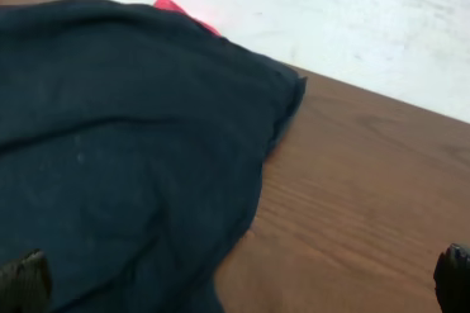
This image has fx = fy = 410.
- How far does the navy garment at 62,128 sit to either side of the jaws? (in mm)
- 114 millimeters to the left.
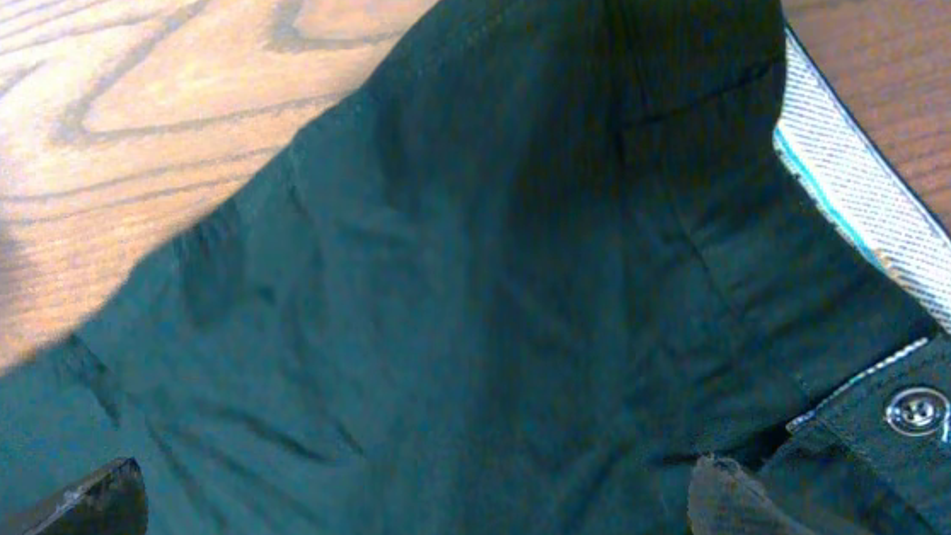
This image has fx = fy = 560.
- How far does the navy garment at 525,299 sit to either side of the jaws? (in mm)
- 43 millimeters to the right.
